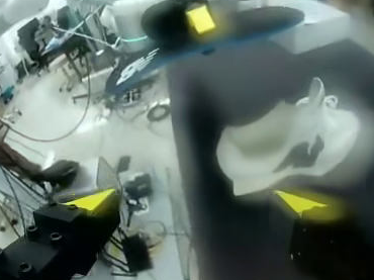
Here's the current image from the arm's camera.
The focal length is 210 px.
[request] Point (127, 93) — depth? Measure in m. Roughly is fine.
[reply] 2.07 m
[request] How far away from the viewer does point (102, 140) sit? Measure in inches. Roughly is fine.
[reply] 68 in
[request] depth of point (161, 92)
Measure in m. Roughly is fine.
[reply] 1.94 m
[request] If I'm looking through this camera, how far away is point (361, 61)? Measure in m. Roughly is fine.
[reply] 0.47 m
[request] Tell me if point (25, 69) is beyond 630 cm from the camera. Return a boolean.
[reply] False
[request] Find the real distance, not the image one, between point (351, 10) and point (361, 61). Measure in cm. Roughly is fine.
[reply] 301 cm
